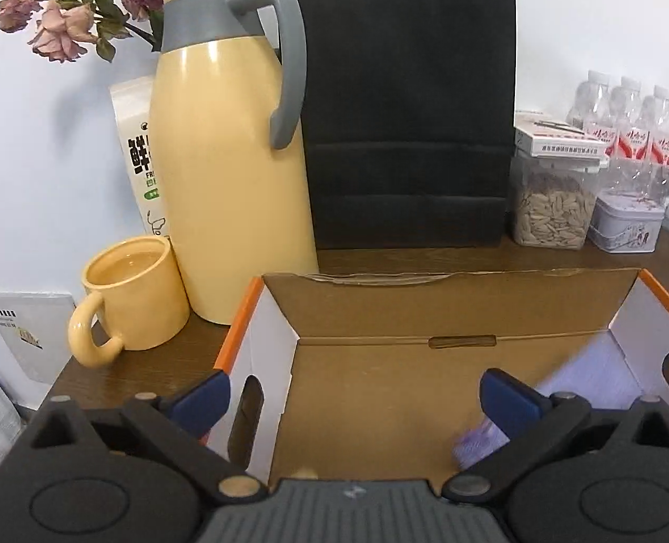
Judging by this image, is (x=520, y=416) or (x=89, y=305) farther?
(x=89, y=305)

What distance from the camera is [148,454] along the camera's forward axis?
76 millimetres

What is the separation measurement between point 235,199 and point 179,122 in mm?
77

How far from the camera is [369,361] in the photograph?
306 millimetres

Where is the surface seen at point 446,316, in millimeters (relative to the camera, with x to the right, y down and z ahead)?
(89, 36, 303)

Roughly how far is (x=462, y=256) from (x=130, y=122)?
0.40 m

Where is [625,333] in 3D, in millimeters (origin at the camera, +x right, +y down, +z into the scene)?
(252, 54, 271)

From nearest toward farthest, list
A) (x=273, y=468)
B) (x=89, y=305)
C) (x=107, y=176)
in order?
(x=273, y=468), (x=89, y=305), (x=107, y=176)

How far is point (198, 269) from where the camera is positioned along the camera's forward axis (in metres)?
0.34

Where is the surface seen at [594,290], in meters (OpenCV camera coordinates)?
(0.217, 0.016, 0.277)

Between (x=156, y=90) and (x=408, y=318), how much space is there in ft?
0.91

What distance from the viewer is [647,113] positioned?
40.9 cm

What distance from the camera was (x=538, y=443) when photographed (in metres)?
0.07

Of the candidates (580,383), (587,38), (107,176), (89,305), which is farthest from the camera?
(107,176)

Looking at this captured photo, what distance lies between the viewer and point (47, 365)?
85.8 centimetres

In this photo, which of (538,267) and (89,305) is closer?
(89,305)

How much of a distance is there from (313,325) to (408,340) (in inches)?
3.14

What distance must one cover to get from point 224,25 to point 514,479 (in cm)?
31.9

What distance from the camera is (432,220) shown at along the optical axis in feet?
1.46

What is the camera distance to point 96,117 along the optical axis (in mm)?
520

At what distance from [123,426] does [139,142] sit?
0.36m

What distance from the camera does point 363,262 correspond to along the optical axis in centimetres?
44.8

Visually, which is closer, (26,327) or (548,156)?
(548,156)
